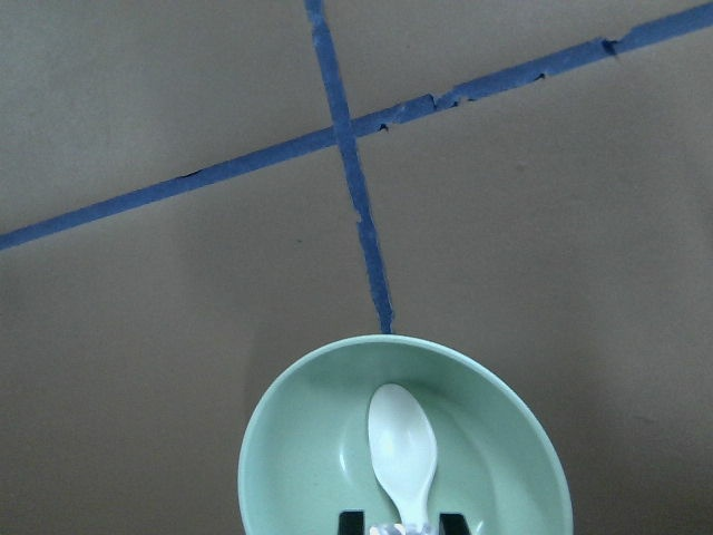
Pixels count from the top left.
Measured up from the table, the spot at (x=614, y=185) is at 0.0 centimeters.
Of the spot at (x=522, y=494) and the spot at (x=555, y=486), the spot at (x=522, y=494) is lower.
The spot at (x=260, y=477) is 4.9 centimeters above the table.
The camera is 25.3 centimeters above the table.
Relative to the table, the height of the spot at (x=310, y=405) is 3.2 centimeters.
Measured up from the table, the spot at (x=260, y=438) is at 5.1 centimeters.
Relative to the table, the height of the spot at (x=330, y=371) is 3.9 centimeters.
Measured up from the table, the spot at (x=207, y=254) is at 0.0 centimeters.
